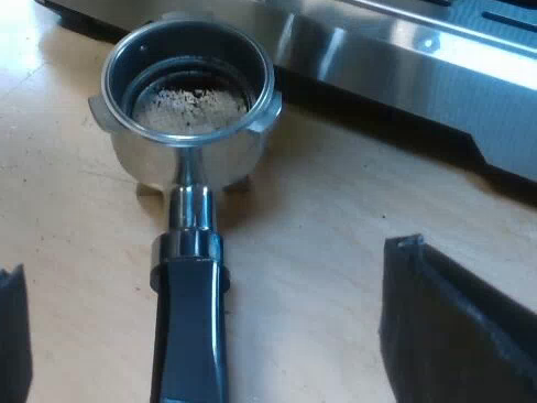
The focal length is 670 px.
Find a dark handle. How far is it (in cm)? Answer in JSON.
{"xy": [190, 286], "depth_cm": 20.5}
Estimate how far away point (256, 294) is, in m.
0.242
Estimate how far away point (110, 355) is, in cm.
22.8
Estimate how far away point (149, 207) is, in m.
0.272
